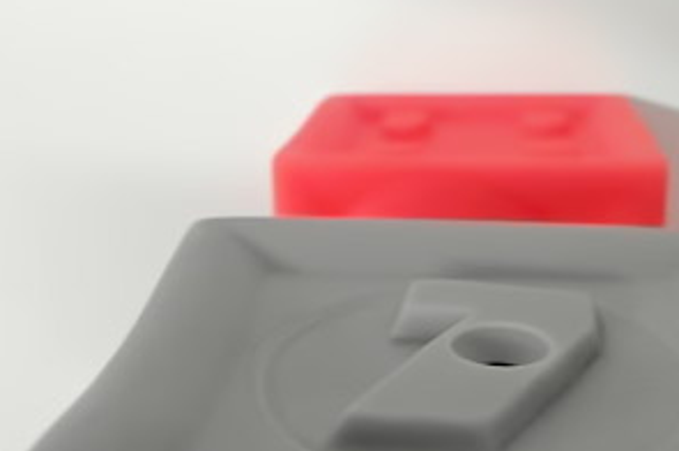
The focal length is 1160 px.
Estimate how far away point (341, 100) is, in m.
0.20
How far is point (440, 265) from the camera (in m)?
0.11
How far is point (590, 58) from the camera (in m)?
0.21
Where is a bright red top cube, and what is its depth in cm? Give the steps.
Position in the image: (408, 157)
Opposite edges: (282, 150), (664, 160)
Span in pixels = √((664 - 282)² + (160 - 150)²) = 382 px
Physical span ≈ 5.3 cm
Depth = focal length × physical span / span in pixels = 1160 × 5.3 / 382 = 16.1 cm
